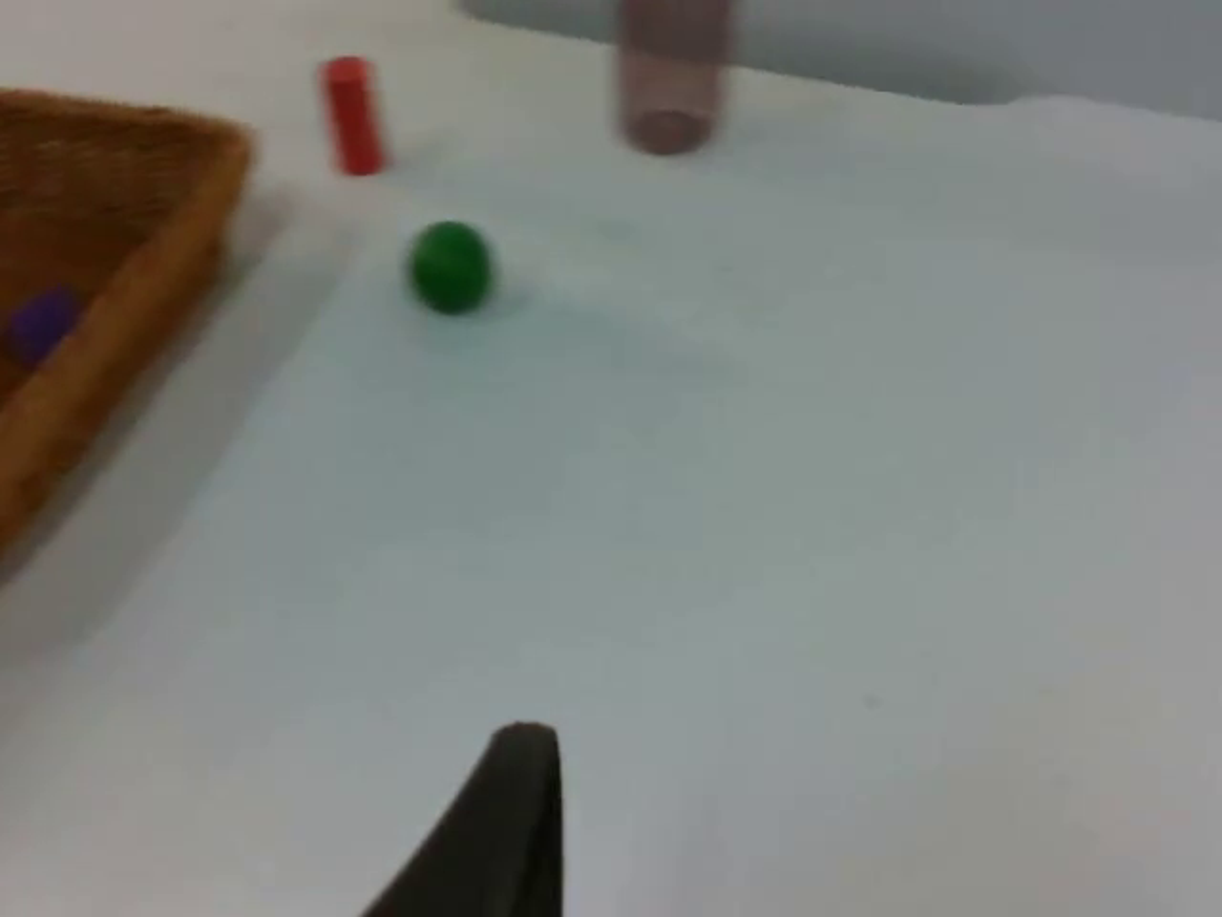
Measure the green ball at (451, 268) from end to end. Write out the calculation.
Real size ≈ 4.5 cm
Endpoints: (451, 222), (451, 314)
Size in the image = 314 − 222 = 92 px
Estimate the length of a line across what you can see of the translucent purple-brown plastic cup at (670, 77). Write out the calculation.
Real size ≈ 5.9 cm
Endpoints: (619, 77), (724, 77)
Size in the image = 724 − 619 = 105 px
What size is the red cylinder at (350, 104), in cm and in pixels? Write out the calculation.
Real size ≈ 6.4 cm
Endpoints: (344, 59), (360, 174)
Size in the image = √((360 − 344)² + (174 − 59)²) = 116 px
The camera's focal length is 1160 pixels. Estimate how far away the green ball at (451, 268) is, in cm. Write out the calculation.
Depth = focal length × real size / size in the image = 1160 × 4.5 / 92 = 56.7 cm
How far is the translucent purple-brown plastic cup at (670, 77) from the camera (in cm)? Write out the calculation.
Depth = focal length × real size / size in the image = 1160 × 5.9 / 105 = 65.2 cm
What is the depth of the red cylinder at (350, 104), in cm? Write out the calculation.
Depth = focal length × real size / size in the image = 1160 × 6.4 / 116 = 64.0 cm
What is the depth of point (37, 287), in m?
0.618
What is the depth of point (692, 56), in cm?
64.1
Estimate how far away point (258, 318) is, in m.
0.604
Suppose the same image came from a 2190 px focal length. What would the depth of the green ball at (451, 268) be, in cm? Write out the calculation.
Depth = focal length × real size / size in the image = 2190 × 4.5 / 92 = 107.1 cm
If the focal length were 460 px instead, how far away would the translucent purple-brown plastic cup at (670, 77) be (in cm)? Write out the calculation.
Depth = focal length × real size / size in the image = 460 × 5.9 / 105 = 25.8 cm
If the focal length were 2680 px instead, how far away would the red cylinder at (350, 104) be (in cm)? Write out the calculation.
Depth = focal length × real size / size in the image = 2680 × 6.4 / 116 = 147.9 cm
